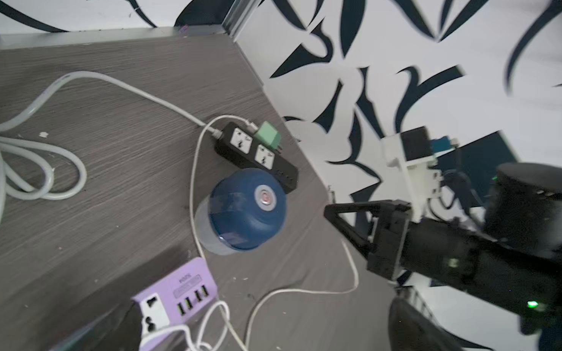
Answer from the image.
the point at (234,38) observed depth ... 0.610 meters
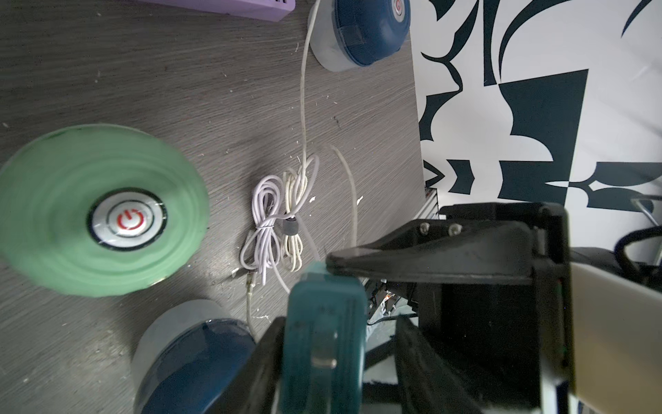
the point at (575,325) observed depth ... 0.096 meters
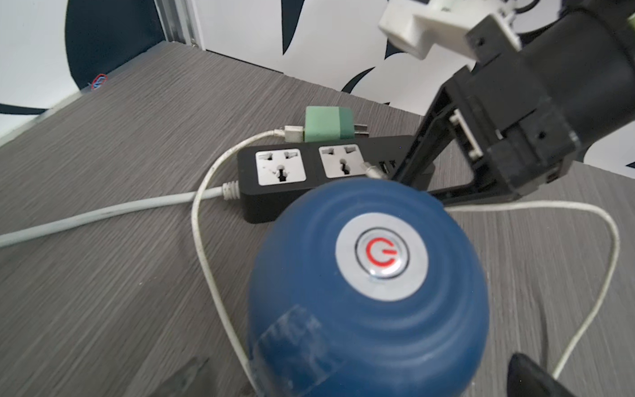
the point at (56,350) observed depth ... 0.180 meters
